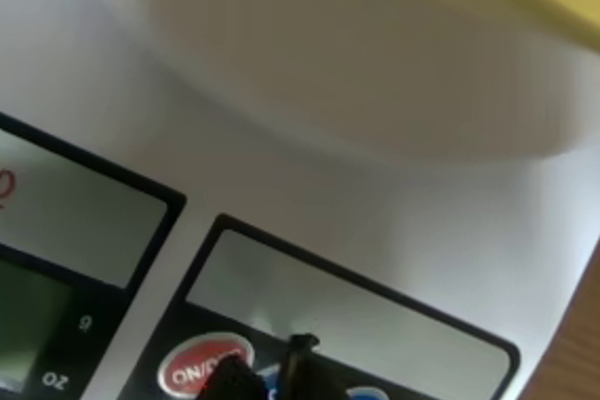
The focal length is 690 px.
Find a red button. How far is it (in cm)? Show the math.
Pixel: (190, 361)
Edges: (160, 386), (242, 337)
Size in the image = √((242 - 160)² + (386 - 337)²) = 96 px
True size ≈ 1.5 cm
Distance from the camera = focal length × true size / size in the image = 690 × 1.5 / 96 = 10.8 cm
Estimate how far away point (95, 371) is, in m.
0.10
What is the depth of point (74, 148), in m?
0.10
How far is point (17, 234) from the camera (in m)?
0.10
